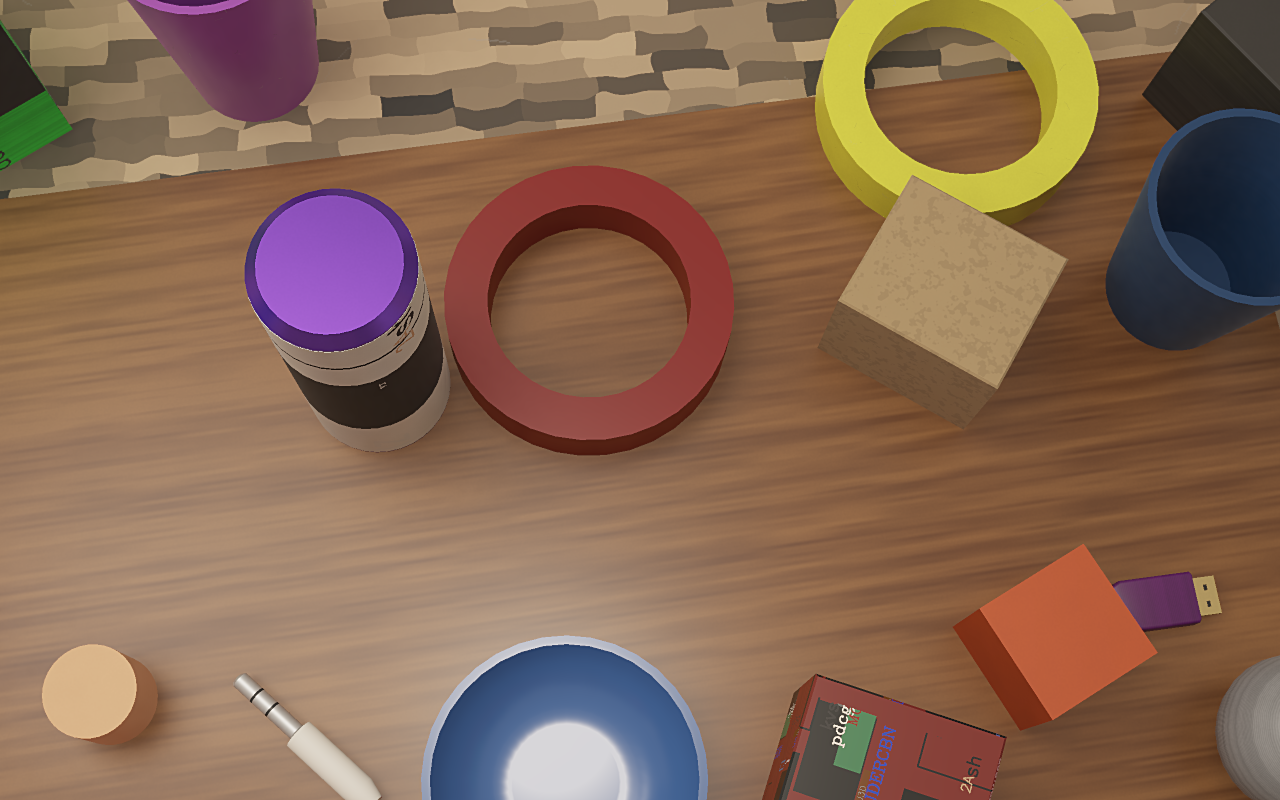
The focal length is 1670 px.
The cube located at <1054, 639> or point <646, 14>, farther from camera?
Point <646, 14>, by depth.
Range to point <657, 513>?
Maybe 62.7 cm.
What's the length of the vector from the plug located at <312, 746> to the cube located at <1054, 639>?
That's roughly 26.1 cm.
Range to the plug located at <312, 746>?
I'd say 58.9 cm.
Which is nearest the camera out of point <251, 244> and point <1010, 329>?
It's point <251, 244>.
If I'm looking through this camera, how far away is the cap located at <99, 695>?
Approximately 57.3 cm.
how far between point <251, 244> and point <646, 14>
Roughly 23.7 cm in a straight line.
